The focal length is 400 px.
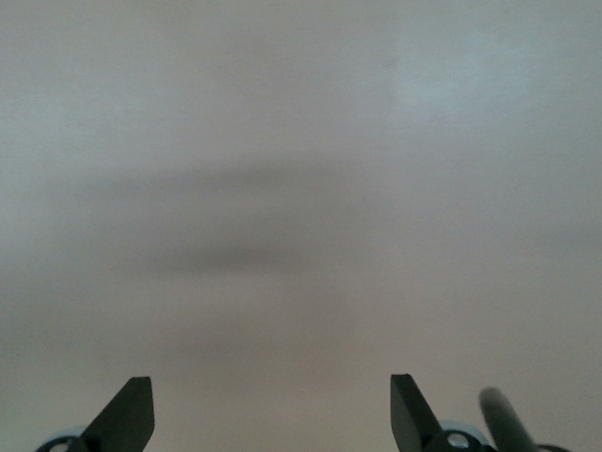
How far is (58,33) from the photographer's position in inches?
19.54

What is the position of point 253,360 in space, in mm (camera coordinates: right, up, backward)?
(-68, -193, -571)

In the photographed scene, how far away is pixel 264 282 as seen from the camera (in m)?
0.54

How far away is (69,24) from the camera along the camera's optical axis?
1.615 ft

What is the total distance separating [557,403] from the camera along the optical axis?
528 mm

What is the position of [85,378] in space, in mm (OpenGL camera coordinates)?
(-334, -237, -615)

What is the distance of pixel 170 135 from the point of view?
0.51 meters

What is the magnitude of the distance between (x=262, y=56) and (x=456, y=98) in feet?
0.75

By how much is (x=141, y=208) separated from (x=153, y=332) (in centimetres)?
18.3

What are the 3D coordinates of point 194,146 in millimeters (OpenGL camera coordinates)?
(-135, 100, -509)

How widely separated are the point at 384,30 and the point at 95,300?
0.53 metres

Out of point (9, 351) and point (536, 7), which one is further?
point (9, 351)

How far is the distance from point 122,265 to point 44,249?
0.12m

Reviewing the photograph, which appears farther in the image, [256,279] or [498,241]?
[256,279]

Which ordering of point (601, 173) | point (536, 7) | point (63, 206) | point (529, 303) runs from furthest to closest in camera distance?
1. point (63, 206)
2. point (529, 303)
3. point (601, 173)
4. point (536, 7)

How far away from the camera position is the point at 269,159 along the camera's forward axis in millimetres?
501

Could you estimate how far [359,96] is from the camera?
47.1cm

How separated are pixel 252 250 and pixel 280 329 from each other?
0.388 feet

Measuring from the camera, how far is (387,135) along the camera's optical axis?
1.564 feet

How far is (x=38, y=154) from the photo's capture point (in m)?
0.54

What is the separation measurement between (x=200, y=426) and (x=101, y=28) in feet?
1.86

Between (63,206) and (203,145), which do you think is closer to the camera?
(203,145)

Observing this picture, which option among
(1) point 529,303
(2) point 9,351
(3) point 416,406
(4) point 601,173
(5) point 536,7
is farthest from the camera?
(2) point 9,351
